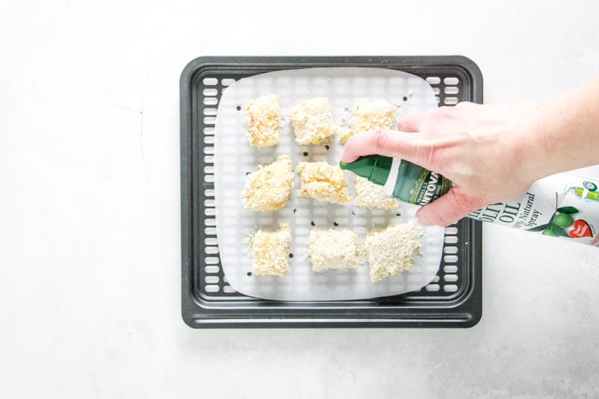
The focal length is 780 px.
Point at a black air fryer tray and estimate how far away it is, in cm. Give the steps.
Location: (201, 221)
Opposite edges: (183, 155), (478, 282)
Apparent size = √((478 - 183)² + (282 - 155)²) = 321 px
True size ≈ 32.0 cm
Depth = focal length × true size / apparent size = 780 × 32.0 / 321 = 77.8 cm
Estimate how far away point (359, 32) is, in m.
0.787
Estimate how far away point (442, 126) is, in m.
0.619
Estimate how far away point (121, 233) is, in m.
0.800
